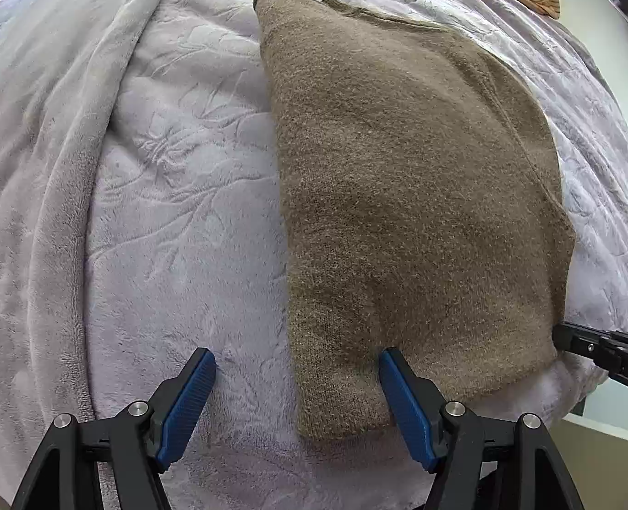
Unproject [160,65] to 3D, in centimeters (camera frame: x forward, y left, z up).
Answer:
(14.6, 10.5, 13.8)

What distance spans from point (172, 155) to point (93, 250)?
2.56 inches

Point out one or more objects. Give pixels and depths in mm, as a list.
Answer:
- pale plush blanket (184,222): 123 mm
- brown knit sweater (409,194): 107 mm

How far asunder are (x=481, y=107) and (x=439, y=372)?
153 millimetres

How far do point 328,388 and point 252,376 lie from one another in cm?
3.4

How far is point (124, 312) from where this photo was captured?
4.23 inches

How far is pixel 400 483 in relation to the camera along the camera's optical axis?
10.8 centimetres

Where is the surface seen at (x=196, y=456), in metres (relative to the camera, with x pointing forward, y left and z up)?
(0.097, 0.052, -0.091)

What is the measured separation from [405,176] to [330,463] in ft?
0.43

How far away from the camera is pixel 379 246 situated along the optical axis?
0.10 meters

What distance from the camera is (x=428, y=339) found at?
10.8 centimetres

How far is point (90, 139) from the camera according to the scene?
0.386 ft

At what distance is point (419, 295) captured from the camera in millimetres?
105

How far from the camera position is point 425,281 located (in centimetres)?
10.6

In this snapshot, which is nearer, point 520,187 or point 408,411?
point 408,411

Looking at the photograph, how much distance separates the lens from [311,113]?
10.5 centimetres

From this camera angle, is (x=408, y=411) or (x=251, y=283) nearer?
(x=408, y=411)
